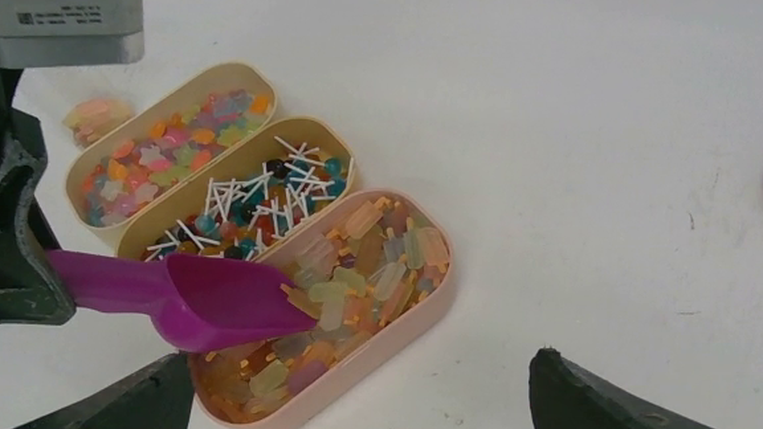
Operator: what sideways move puts the gripper in line with the scoop in cm? Use a full sentence.
Robot: The off-center distance of the scoop from the gripper centerline is 8.4 cm to the left.
Operator: Please estimate how far the scoop lies ahead of the gripper tips along its pointing axis. (in cm) Use a full sentence.
Robot: The approach-axis offset between the TCP and the scoop is 12.2 cm.
